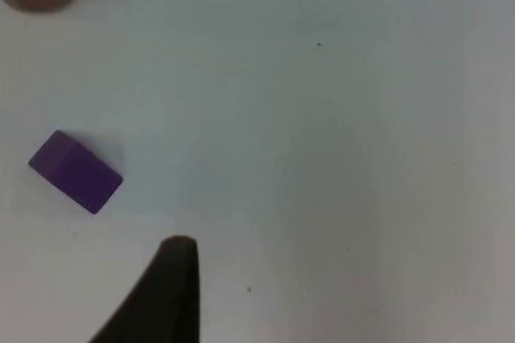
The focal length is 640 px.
how wide is the purple block, more than 7cm? (yes/no) no
Longest side of the purple block — how long in cm? 5.6cm
What's the depth to the purple block in cm? 38.4cm
